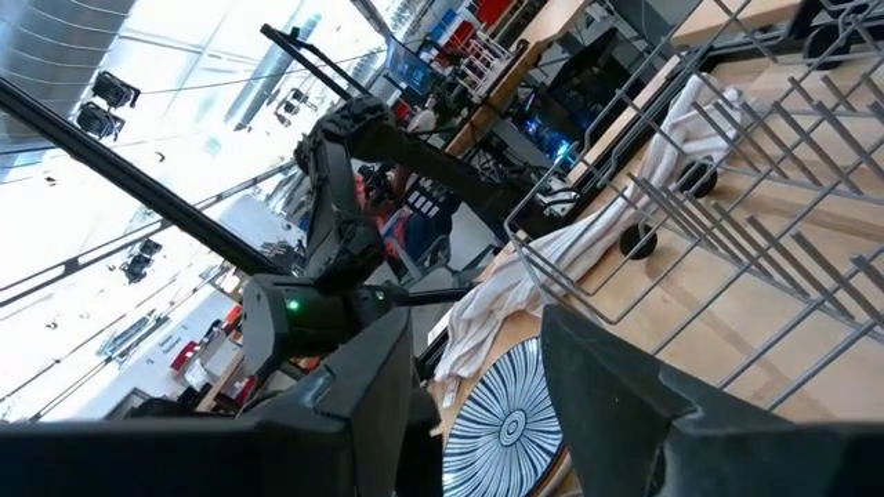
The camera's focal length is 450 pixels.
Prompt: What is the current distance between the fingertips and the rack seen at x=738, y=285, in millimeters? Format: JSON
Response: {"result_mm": 370}

